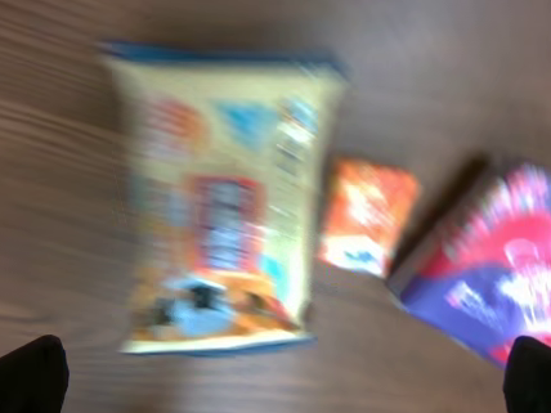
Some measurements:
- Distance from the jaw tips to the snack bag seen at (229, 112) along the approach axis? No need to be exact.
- 18 centimetres.
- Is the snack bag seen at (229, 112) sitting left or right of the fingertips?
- Left.
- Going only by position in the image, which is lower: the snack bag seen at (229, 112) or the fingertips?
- The fingertips.
